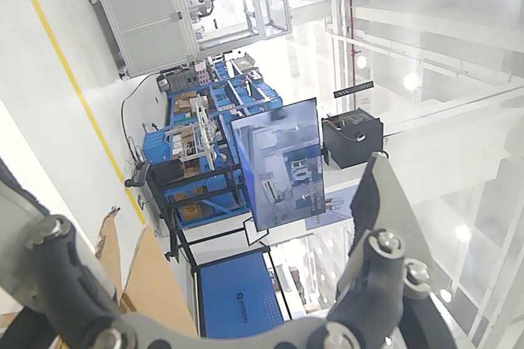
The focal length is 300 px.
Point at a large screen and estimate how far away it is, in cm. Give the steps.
Location: (281, 165)
Edges: (245, 175), (321, 156)
Apparent size = √((321 − 245)² + (175 − 156)²) = 78 px
Actual size ≈ 78.5 cm
Depth = focal length × actual size ÷ apparent size = 300 × 78.5 ÷ 78 = 301.9 cm
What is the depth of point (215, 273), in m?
3.972
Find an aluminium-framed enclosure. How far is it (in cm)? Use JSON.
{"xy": [146, 21], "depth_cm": 304.1}
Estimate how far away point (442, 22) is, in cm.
450.7
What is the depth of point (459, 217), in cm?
451.4
